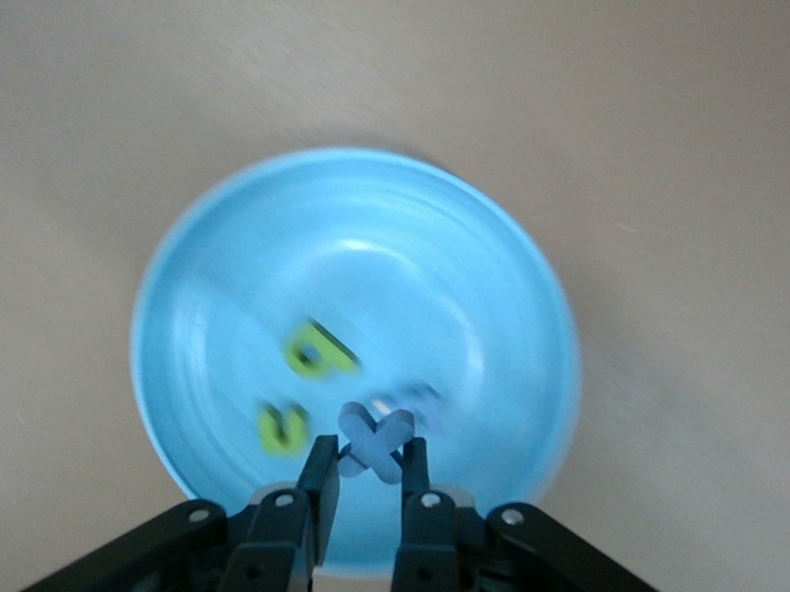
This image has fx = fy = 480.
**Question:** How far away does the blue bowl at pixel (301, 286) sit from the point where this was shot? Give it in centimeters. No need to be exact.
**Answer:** 23

